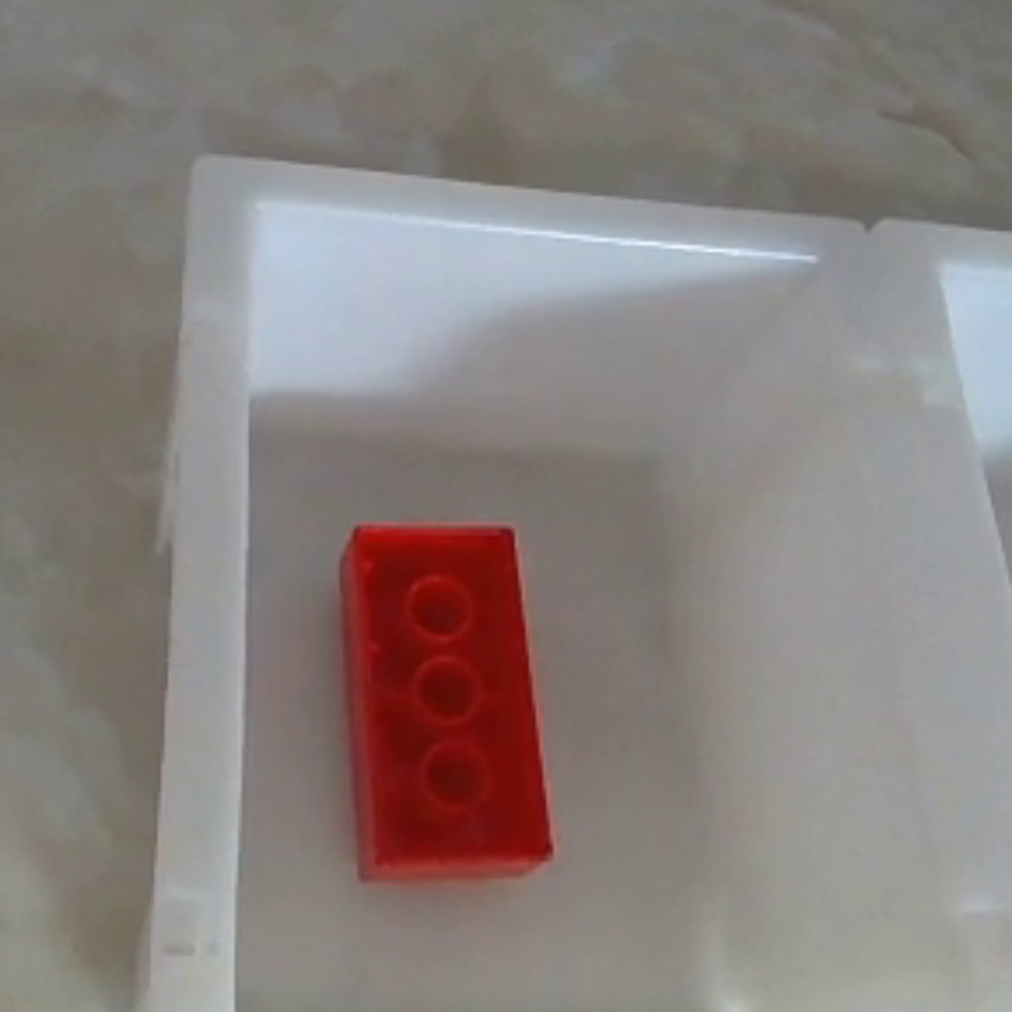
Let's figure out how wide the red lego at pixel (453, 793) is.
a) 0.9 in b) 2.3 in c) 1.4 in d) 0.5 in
c

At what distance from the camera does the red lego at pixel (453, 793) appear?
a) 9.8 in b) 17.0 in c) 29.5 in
a

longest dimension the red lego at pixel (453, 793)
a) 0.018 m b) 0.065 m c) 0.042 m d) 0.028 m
b

